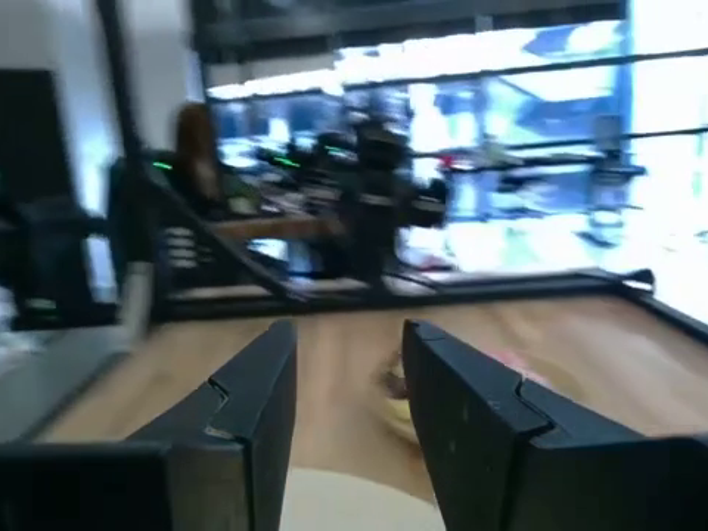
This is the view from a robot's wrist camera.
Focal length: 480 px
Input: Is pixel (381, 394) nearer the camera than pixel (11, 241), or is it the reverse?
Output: Going with pixel (381, 394).
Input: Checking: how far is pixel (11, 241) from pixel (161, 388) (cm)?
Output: 41.8 cm
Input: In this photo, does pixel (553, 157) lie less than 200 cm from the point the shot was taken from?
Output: no
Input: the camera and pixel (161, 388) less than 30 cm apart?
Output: no
